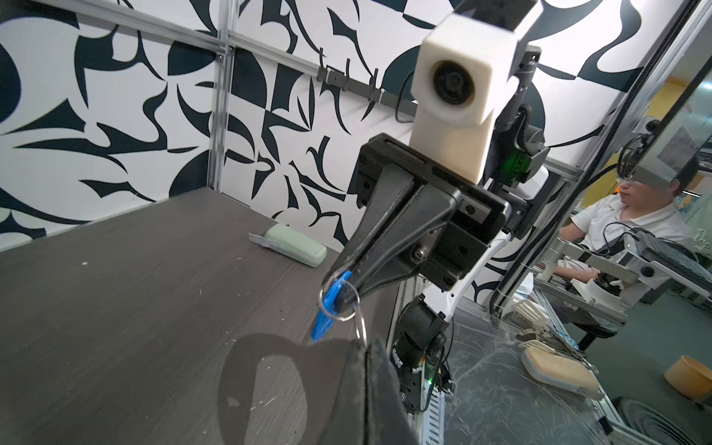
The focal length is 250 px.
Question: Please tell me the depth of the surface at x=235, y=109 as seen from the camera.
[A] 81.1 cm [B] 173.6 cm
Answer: A

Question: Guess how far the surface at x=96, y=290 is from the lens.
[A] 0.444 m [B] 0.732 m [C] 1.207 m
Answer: A

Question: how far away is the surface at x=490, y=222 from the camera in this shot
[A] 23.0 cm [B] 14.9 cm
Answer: B

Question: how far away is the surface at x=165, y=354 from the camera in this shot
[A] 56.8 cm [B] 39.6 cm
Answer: B

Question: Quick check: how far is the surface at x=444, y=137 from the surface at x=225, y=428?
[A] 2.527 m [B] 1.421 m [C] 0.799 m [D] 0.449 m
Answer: D

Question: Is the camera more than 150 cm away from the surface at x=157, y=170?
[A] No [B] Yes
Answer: A

